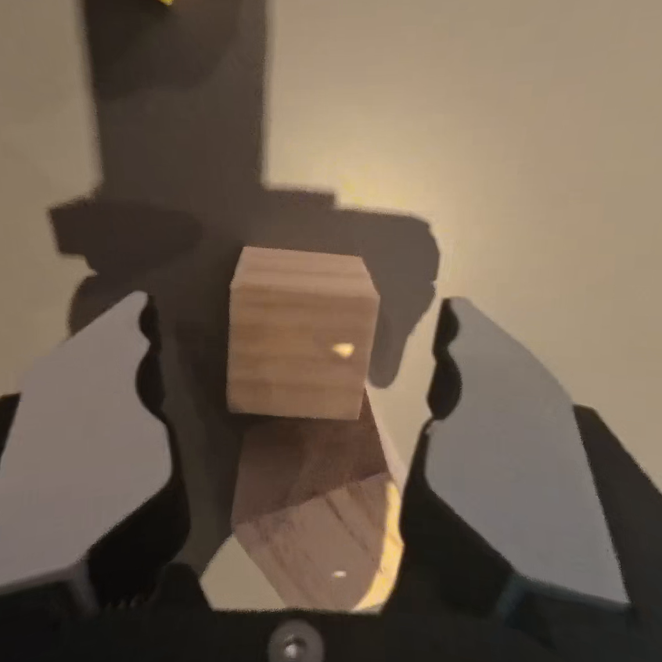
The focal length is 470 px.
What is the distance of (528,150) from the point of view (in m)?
0.15

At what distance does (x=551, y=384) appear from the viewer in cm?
9.6

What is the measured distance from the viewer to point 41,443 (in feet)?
0.24

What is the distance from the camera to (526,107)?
5.59 inches

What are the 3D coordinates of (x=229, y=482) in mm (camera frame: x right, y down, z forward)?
(-44, 63, 193)

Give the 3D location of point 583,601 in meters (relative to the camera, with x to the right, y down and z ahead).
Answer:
(0.031, 0.034, 0.061)

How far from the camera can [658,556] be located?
0.07 m

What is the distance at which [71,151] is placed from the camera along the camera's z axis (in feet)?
0.44

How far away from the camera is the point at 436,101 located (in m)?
0.14

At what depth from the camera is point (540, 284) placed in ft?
0.55

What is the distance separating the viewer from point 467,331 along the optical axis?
11.1cm

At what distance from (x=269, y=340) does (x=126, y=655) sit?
8.3cm

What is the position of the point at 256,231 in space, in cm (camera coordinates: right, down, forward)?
(-2.5, -3.2, 15.0)
